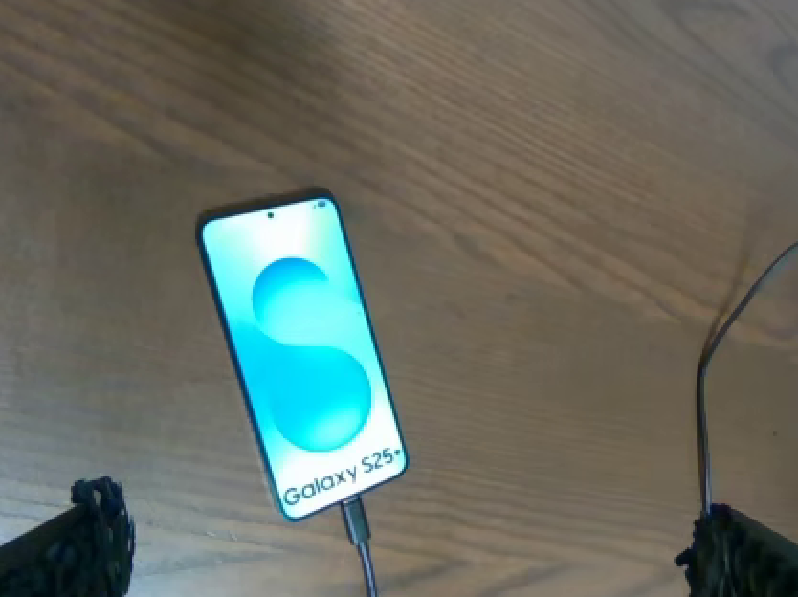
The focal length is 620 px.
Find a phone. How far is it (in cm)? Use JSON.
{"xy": [272, 240], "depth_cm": 31.1}
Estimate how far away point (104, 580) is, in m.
0.097
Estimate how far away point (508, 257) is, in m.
0.392
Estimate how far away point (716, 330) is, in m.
0.485
